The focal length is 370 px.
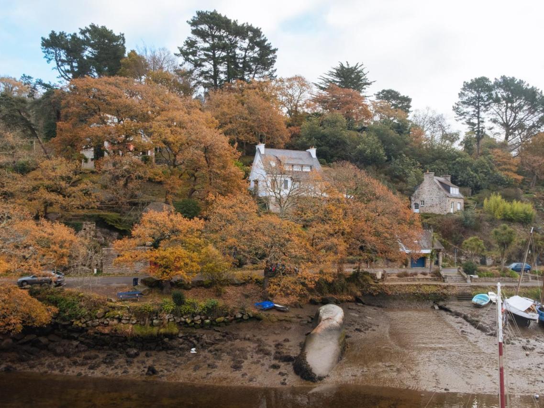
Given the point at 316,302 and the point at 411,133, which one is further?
the point at 411,133

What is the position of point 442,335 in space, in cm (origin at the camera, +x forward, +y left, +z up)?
(2409, -1111, -855)

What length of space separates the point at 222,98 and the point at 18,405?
128ft

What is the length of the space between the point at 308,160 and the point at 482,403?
3322cm

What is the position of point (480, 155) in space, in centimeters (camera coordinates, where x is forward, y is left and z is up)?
(6161, -3475, 805)

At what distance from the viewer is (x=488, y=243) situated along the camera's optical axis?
44041mm

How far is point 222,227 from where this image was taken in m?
26.8

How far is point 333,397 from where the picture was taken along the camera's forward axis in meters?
16.5

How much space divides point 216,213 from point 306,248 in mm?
7159

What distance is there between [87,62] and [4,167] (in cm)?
1880

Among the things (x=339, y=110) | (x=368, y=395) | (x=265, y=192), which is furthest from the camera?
(x=339, y=110)

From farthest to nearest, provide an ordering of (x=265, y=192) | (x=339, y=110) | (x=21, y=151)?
(x=339, y=110)
(x=265, y=192)
(x=21, y=151)

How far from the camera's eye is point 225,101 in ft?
154

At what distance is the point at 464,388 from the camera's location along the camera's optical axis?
17415mm

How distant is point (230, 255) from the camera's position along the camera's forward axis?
26343mm

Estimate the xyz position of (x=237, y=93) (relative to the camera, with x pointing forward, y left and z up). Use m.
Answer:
(50.51, 4.75, 15.21)

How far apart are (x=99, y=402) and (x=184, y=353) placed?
203 inches

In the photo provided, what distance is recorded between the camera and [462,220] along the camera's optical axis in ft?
149

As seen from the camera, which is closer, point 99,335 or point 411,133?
point 99,335

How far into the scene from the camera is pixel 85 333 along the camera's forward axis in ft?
69.0

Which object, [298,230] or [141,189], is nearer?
[298,230]

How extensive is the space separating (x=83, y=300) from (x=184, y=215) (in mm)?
13060

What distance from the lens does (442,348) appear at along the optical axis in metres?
21.8
